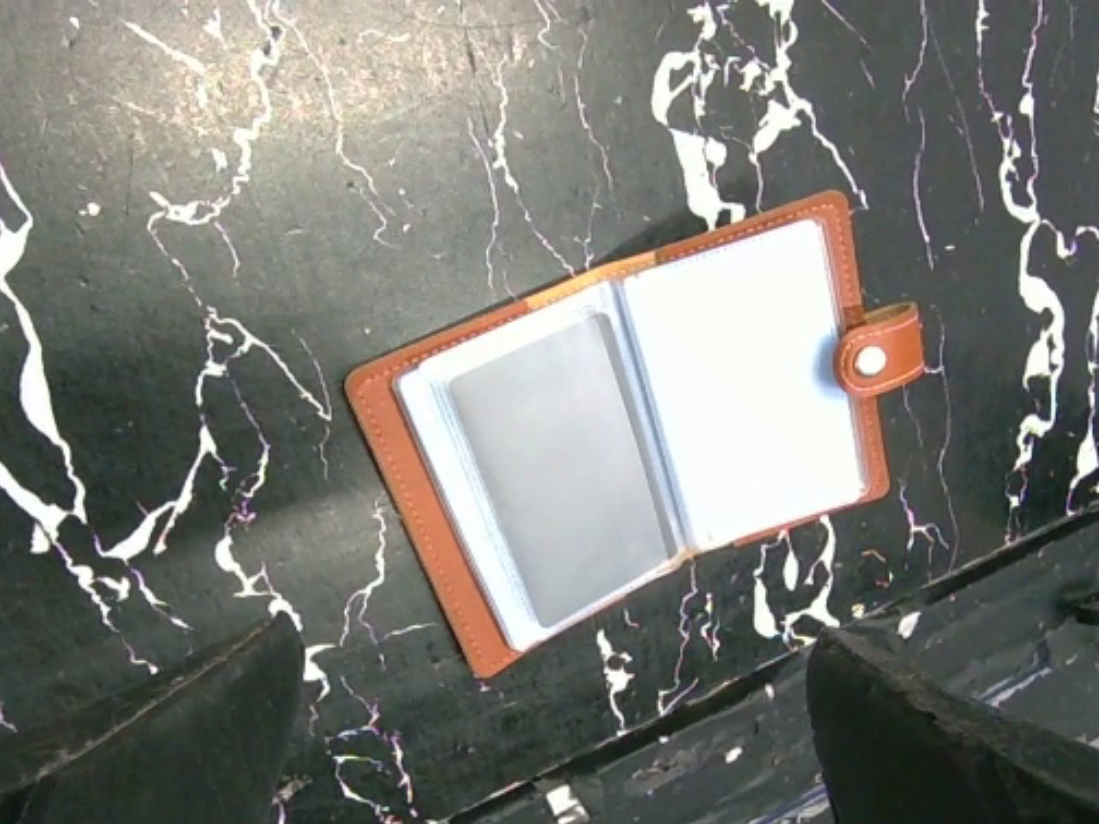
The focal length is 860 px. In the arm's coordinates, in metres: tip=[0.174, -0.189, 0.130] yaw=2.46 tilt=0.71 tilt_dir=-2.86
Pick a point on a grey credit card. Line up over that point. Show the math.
Grey credit card: at (544, 413)
Where the gripper would land: (387, 489)
Offset right in the image ~ 0.046 m
Offset up in the image ~ 0.019 m
Image right, in the arm's axes = (cos(yaw), sin(yaw)) = (cos(2.46), sin(2.46)) = (-0.777, 0.630)
Image up, in the arm's axes = (-sin(yaw), cos(yaw)) = (-0.630, -0.777)
Move = offset right * image right + offset up * image up = 0.046 * (-0.777, 0.630) + 0.019 * (-0.630, -0.777) = (-0.048, 0.014) m
New position = tip + move = (0.174, -0.189) + (-0.048, 0.014) = (0.126, -0.175) m
Distance to move = sqrt((-0.048)**2 + 0.014**2) = 0.050 m
Lined up before moving (within 0.02 m)? 0.050 >= 0.02, so no
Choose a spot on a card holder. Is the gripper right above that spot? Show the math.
Card holder: at (877, 354)
Where the gripper would land: (387, 489)
Offset right in the image ~ 0.140 m
Offset up in the image ~ 0.035 m
Image right, in the arm's axes = (cos(yaw), sin(yaw)) = (cos(2.46), sin(2.46)) = (-0.777, 0.630)
Image up, in the arm's axes = (-sin(yaw), cos(yaw)) = (-0.630, -0.777)
Move = offset right * image right + offset up * image up = 0.140 * (-0.777, 0.630) + 0.035 * (-0.630, -0.777) = (-0.131, 0.061) m
New position = tip + move = (0.174, -0.189) + (-0.131, 0.061) = (0.043, -0.128) m
Distance to move = sqrt((-0.131)**2 + 0.061**2) = 0.145 m
Lined up (within 0.02 m)? 0.145 >= 0.02, so no
